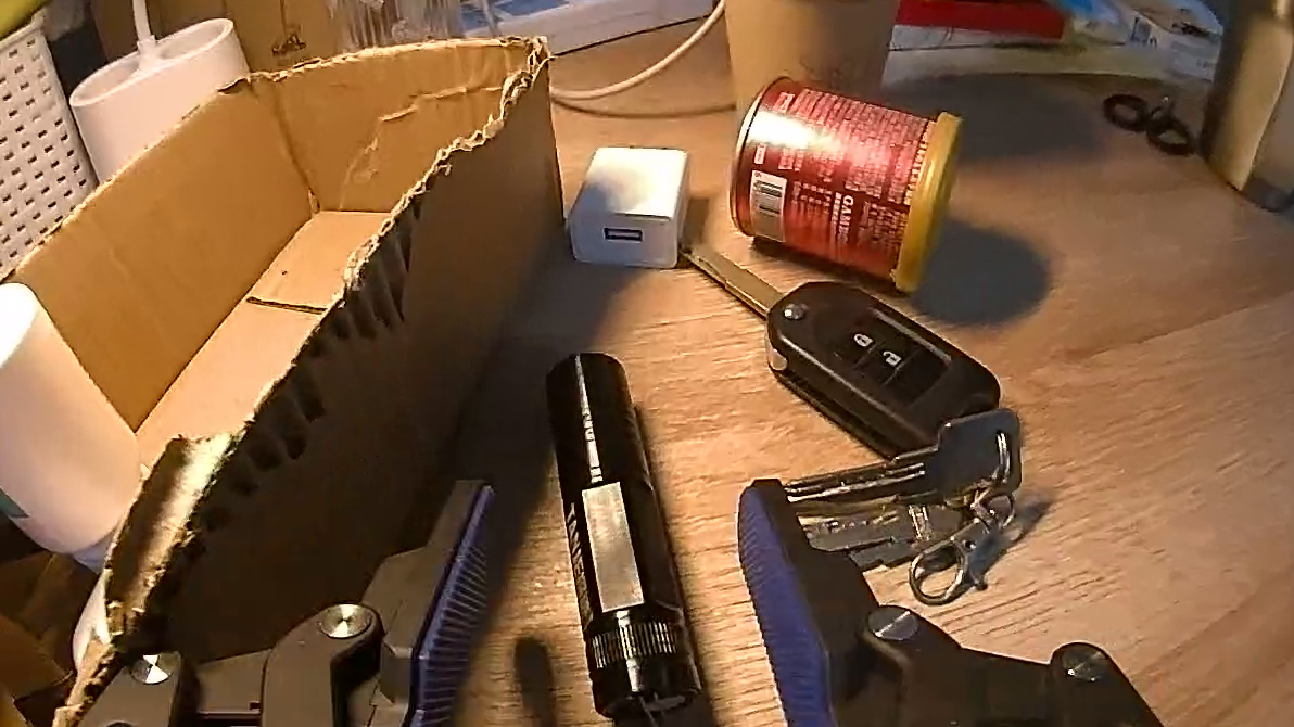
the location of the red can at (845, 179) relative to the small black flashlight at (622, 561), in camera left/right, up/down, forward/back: 6.3 centimeters to the right, 8.8 centimeters up and 5.1 centimeters forward
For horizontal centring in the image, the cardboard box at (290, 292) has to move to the right.
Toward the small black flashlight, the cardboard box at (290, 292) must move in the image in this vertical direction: down.
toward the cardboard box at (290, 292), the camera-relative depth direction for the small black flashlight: farther
